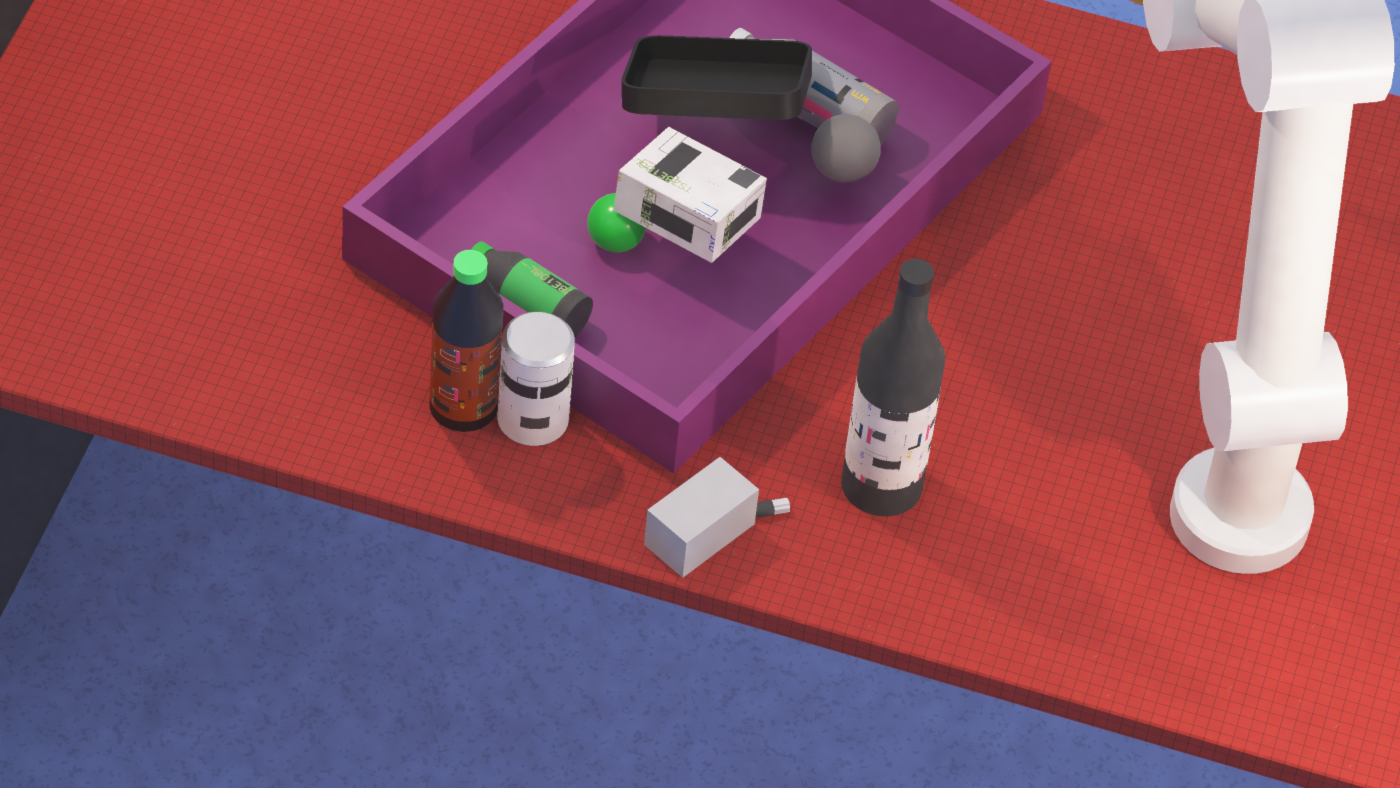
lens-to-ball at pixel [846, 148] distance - 14.3 ft
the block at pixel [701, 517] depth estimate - 13.5 ft
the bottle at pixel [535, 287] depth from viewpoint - 14.0 ft
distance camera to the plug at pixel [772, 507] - 13.7 ft
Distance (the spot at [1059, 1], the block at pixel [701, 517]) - 5.9 ft
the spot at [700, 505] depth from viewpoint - 13.5 ft
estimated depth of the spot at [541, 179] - 14.5 ft
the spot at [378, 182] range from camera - 14.1 ft
